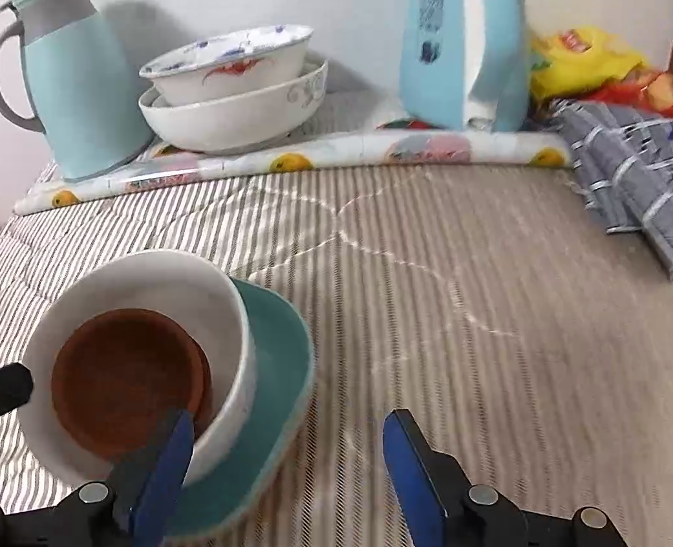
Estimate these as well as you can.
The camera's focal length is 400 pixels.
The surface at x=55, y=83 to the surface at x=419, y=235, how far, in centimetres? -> about 38.5 centimetres
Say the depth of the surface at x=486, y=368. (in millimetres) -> about 218 millimetres
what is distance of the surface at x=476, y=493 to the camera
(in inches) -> about 2.9 inches
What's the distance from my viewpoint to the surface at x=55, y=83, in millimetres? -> about 302 millimetres
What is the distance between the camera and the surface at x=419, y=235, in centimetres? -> about 29.1 centimetres
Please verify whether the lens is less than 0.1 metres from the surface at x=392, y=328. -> no
